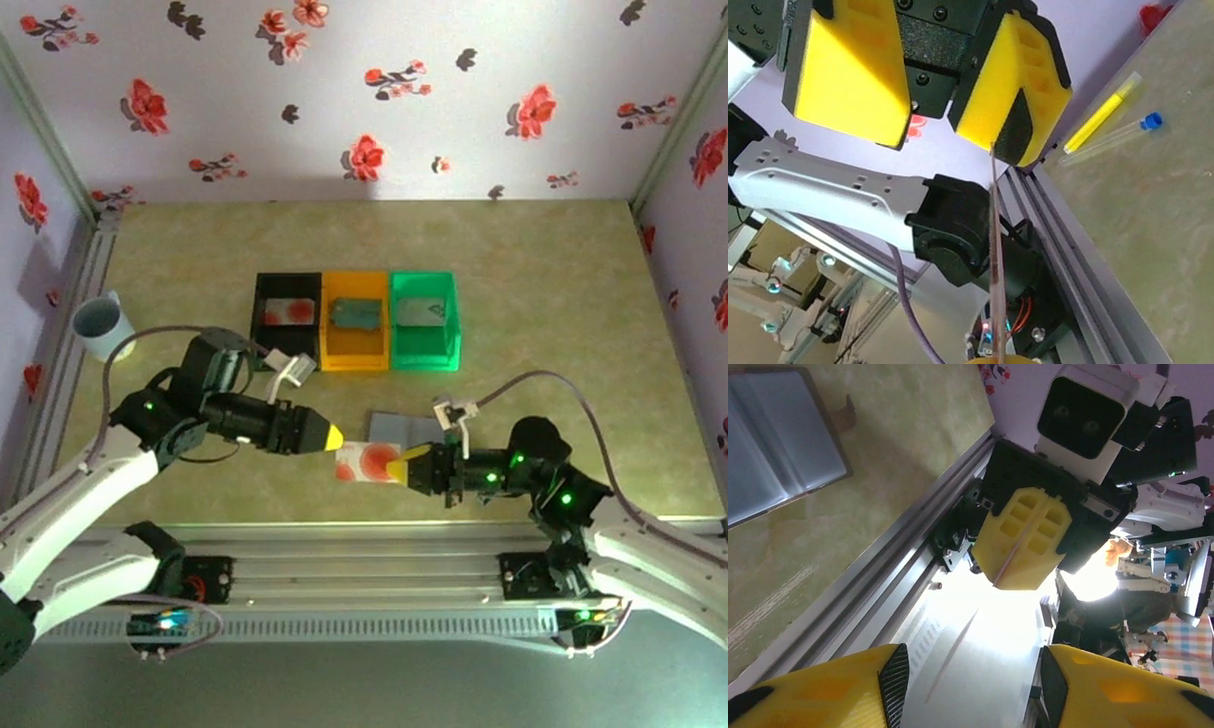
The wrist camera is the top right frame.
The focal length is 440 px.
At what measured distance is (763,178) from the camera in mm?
418

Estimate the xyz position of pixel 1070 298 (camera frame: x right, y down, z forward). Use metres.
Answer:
(0.094, 0.110, 0.402)

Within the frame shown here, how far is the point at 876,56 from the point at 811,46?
18 millimetres

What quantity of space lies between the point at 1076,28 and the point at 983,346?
0.508 metres

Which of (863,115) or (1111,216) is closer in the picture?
(863,115)

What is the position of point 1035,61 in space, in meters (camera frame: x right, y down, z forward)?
(0.025, -0.046, 0.170)

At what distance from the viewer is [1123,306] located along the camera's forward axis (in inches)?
13.52

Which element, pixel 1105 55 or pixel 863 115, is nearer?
pixel 863 115

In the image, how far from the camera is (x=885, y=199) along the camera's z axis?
0.409m

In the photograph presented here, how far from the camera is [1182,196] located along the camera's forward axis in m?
0.361

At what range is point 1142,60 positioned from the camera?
0.579 metres

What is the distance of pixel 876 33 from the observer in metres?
0.133

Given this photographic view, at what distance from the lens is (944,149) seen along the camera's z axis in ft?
2.459

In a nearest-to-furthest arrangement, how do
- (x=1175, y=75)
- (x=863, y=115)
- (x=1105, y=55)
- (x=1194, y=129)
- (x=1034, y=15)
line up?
1. (x=863, y=115)
2. (x=1034, y=15)
3. (x=1194, y=129)
4. (x=1175, y=75)
5. (x=1105, y=55)

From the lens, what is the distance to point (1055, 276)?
0.437 m

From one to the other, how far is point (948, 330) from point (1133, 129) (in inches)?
13.87

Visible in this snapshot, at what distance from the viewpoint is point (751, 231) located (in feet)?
2.812

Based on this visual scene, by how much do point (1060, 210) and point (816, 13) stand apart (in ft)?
1.447

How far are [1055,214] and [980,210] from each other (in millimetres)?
156

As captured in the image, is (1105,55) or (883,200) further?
(1105,55)

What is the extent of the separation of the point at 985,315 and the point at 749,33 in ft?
1.241

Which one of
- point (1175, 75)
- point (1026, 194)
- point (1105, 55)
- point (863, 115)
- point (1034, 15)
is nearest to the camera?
point (863, 115)

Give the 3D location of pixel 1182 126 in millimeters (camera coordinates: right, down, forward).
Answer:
(207, -54, 420)
